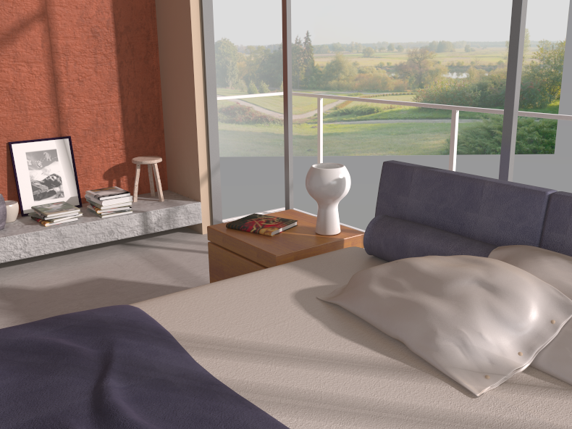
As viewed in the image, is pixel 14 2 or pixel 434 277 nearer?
pixel 434 277

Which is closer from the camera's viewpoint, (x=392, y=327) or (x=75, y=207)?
(x=392, y=327)

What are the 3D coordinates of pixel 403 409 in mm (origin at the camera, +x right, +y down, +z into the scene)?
(307, 509, 1670)

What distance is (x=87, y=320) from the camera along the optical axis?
2173 millimetres

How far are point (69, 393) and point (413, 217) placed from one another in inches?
65.5

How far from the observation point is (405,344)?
6.49ft

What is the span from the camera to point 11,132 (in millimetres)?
4726

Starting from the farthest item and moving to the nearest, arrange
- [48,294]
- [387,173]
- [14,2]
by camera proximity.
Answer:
1. [14,2]
2. [48,294]
3. [387,173]

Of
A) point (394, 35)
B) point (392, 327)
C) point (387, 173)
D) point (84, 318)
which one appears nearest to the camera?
point (392, 327)

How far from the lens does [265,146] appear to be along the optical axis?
72.5ft

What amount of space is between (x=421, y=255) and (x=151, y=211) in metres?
2.82

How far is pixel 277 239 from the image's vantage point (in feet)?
10.3

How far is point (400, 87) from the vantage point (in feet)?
70.1

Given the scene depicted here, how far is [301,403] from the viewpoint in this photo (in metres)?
1.70

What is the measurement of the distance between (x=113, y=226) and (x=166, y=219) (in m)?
0.43

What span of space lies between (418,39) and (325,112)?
377 centimetres

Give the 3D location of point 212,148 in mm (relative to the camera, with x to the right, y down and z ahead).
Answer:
(-581, -517, 5074)

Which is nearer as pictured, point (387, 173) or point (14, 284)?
point (387, 173)

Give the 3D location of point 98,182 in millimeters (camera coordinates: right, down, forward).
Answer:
(-1519, -261, 5198)

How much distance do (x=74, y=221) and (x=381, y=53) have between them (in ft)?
58.8

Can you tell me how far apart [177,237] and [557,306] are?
3.64 meters

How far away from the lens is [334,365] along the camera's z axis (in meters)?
1.90

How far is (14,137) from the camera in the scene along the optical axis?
4.74 meters
